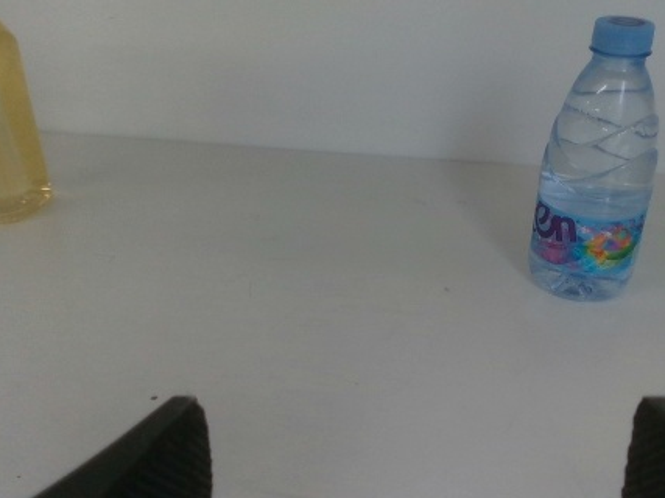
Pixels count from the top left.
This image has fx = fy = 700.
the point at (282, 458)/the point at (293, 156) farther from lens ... The point at (293, 156)
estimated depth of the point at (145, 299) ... 44.3 centimetres
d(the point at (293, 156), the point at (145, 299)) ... 24.2 centimetres
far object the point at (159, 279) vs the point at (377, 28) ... The point at (377, 28)
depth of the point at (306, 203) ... 55.6 centimetres
